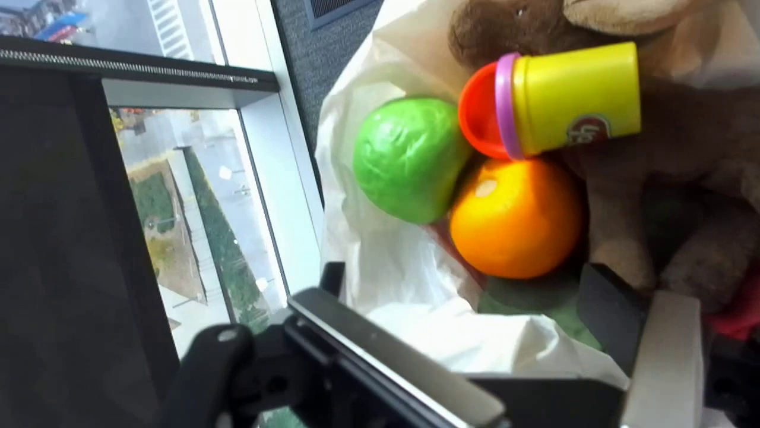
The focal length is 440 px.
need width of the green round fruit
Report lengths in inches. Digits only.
2.7
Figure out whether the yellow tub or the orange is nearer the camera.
yellow tub
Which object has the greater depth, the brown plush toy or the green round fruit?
green round fruit
